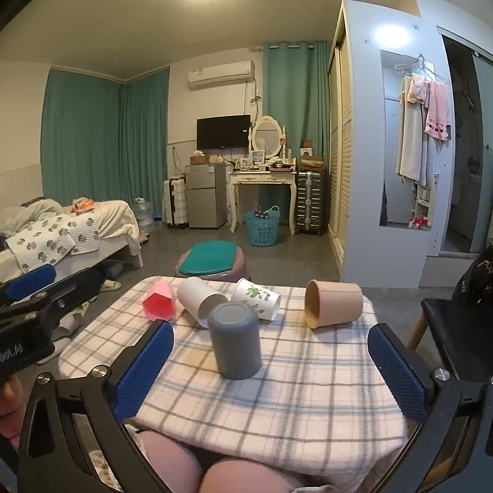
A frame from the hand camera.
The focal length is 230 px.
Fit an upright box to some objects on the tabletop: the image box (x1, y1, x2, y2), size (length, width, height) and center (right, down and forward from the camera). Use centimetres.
- gray cup: [207, 301, 262, 380], [6.4, 5.1, 10.2], [-1.6, 13.8, 30.9] cm

